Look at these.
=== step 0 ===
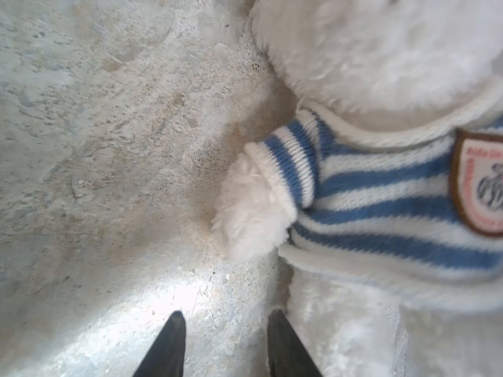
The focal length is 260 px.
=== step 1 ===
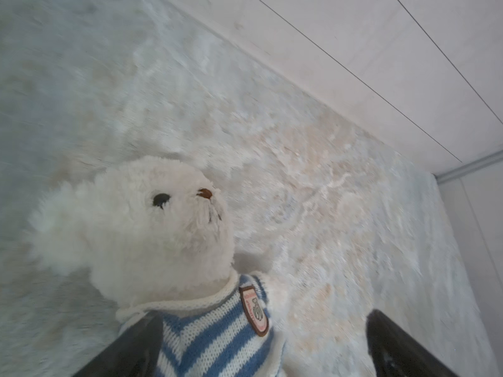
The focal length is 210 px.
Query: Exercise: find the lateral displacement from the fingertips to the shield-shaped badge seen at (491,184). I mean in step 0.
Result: 4 inches right
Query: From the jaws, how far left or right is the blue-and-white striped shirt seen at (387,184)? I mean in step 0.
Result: 3 inches right
